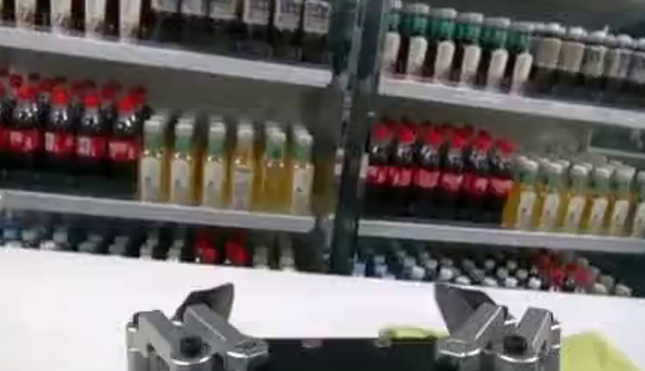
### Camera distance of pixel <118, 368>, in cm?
45.1 cm

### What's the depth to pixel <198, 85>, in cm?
141.4 cm

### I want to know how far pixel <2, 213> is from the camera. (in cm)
129.3 cm

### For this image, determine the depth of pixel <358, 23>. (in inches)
41.6 in

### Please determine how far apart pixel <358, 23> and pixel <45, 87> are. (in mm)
766 mm

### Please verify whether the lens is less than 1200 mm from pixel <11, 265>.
Yes

